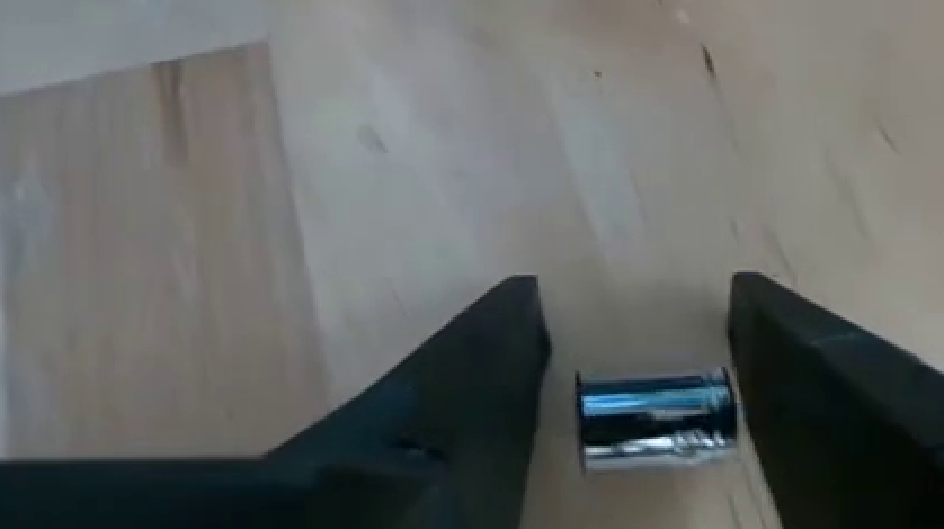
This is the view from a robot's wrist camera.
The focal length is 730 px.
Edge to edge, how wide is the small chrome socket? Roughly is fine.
approx. 11 mm
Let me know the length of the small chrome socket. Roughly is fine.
approx. 21 mm
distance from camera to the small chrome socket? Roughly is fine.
approx. 94 mm
